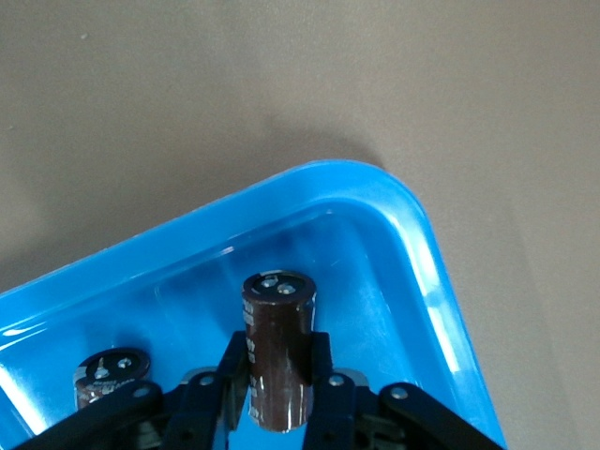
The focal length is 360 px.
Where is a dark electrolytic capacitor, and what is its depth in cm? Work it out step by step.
Position in the image: (277, 295)
Opposite edges: (278, 270), (278, 431)
Size in pixels = 431 − 270 = 161 px
True size ≈ 6.6 cm
Depth = focal length × true size / size in pixels = 360 × 6.6 / 161 = 14.8 cm
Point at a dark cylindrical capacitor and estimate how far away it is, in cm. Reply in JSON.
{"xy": [113, 367], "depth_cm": 15.7}
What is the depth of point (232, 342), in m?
0.150
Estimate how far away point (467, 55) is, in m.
0.141
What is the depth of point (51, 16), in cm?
14.0
